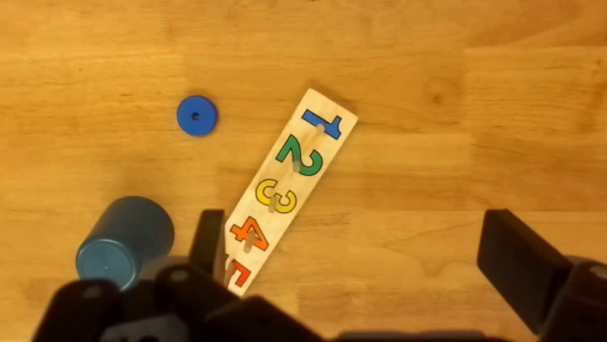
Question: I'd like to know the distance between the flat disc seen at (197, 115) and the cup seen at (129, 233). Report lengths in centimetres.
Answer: 13.0 cm

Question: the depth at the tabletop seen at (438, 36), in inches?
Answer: 17.3 in

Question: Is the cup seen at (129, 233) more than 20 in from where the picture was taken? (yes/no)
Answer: No

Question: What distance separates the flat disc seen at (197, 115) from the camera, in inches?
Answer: 18.1 in

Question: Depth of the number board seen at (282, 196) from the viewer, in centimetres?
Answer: 47.1 cm

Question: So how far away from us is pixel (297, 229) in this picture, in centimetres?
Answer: 48.6 cm

